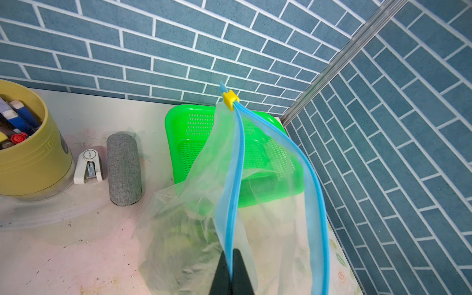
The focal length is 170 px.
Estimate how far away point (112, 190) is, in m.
0.324
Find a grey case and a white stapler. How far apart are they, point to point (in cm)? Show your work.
Grey case: pixel (123, 169), depth ≈ 35.0 cm
White stapler: pixel (89, 167), depth ≈ 33.5 cm
Gap in the image plane ≈ 6.1 cm
Depth gap = 35.0 - 33.5 = 1.5 cm
Distance = √(gap in the image plane² + depth gap²) = √(6.1² + 1.5²) = 6.3 cm
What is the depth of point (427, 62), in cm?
41.1
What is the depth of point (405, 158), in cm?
45.4
